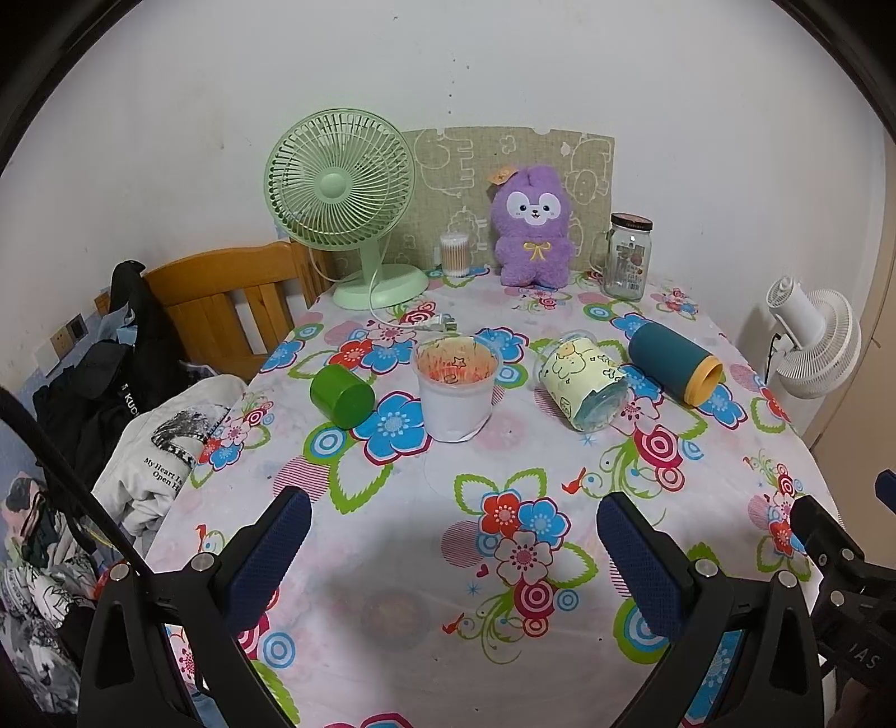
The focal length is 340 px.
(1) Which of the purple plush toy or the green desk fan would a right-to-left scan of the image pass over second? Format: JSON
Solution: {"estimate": "the green desk fan"}
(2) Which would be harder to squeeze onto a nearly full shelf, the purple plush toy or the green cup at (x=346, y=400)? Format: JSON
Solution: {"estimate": "the purple plush toy"}
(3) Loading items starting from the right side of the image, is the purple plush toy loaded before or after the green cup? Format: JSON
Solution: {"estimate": "before"}
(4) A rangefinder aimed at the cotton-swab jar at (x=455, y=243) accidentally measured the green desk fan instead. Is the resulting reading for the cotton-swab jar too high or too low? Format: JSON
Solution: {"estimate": "too low"}
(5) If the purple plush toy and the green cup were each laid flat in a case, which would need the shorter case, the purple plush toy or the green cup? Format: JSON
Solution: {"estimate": "the green cup"}
